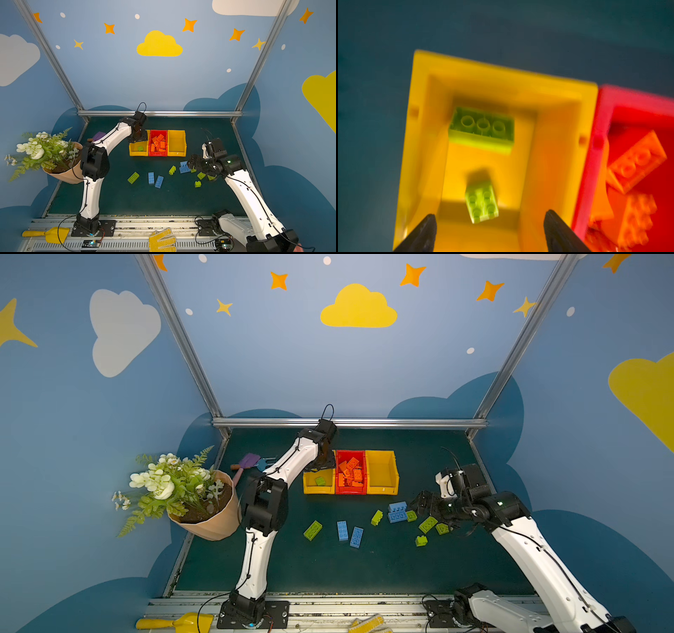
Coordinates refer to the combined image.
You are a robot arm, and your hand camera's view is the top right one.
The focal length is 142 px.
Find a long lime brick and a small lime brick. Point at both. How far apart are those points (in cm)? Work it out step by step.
Long lime brick: pixel (481, 127), depth ≈ 13.5 cm
Small lime brick: pixel (481, 201), depth ≈ 15.6 cm
Gap in the image plane ≈ 7.4 cm
Depth gap = 15.6 - 13.5 = 2.1 cm
Distance = √(gap in the image plane² + depth gap²) = √(7.4² + 2.1²) = 7.7 cm
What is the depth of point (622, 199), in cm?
13.8
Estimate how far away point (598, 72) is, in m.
0.169
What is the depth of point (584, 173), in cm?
10.0
